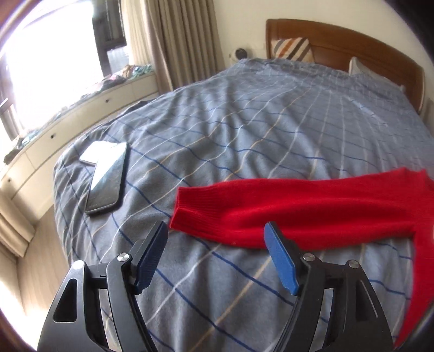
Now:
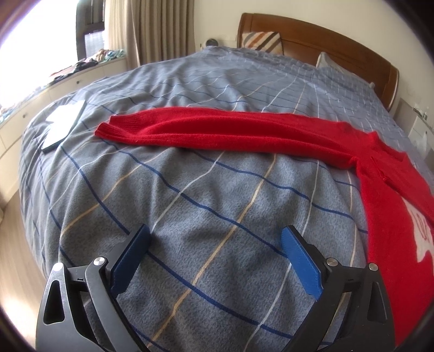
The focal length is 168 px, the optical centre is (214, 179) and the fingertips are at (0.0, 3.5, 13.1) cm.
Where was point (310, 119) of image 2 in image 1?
[380, 177]
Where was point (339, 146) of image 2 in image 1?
[405, 213]
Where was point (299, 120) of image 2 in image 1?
[373, 183]
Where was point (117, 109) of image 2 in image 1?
[181, 172]
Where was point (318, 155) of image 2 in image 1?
[392, 234]
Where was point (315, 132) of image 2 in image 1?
[387, 199]
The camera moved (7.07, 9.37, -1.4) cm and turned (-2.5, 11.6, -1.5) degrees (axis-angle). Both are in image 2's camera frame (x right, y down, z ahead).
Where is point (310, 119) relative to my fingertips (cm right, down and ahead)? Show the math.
Match in image 1: (380, 177)
Lens distortion: too large to triangulate
Depth ≈ 22.9 cm
Right of the camera ≈ 15.5 cm
Down from the camera ≈ -9.8 cm
From the fingertips = (right, down, depth) - fingertips = (15.5, -9.8, 22.9) - (0.0, 3.5, 13.1) = (15.5, -13.3, 9.8) cm
Between the fingers? no
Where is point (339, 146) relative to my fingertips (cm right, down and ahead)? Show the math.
Match in image 1: (405, 213)
Lens distortion: too large to triangulate
Depth ≈ 17.8 cm
Right of the camera ≈ 16.9 cm
Down from the camera ≈ -4.5 cm
From the fingertips = (right, down, depth) - fingertips = (16.9, -4.5, 17.8) - (0.0, 3.5, 13.1) = (16.9, -8.0, 4.7) cm
Between the fingers? no
